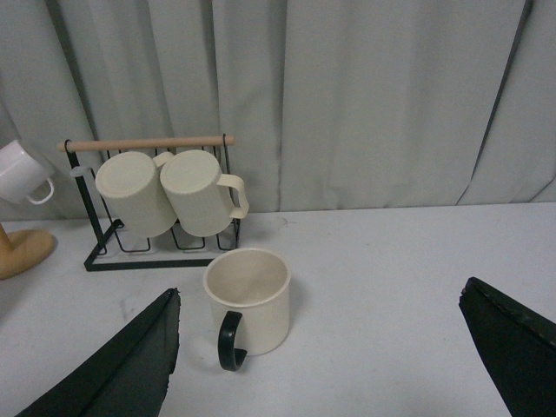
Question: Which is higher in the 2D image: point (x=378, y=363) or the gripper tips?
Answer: The gripper tips.

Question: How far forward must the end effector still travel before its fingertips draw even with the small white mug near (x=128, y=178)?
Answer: About 30.9 cm.

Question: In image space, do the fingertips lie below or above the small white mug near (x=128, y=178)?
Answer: Below.

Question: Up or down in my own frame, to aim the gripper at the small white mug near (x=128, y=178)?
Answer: Down.

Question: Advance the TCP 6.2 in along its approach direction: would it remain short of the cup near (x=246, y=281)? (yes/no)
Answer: Yes.

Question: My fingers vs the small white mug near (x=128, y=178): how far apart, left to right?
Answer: Left 19.3 cm.

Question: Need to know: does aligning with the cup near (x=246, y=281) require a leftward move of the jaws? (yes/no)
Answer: Yes.

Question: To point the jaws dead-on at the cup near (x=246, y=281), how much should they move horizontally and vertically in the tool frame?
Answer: Left 4.9 cm, down 22.2 cm.

